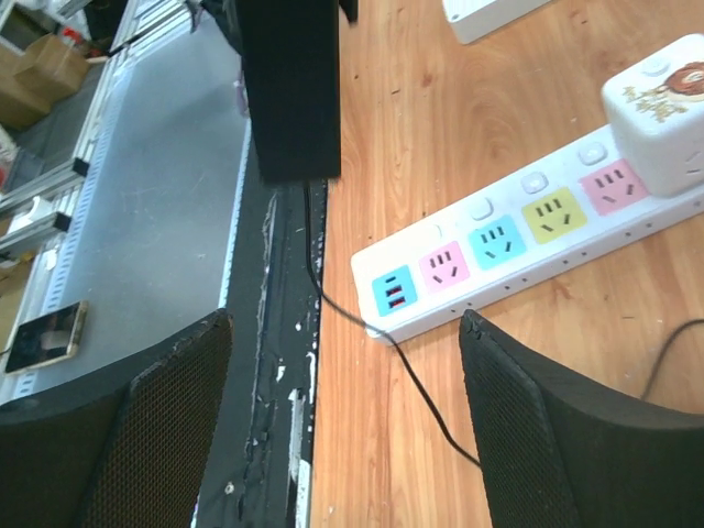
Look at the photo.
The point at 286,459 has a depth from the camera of 15 inches.
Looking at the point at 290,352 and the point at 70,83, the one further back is the point at 70,83.
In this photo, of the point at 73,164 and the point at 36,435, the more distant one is the point at 73,164.
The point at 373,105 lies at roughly 20 inches from the camera.
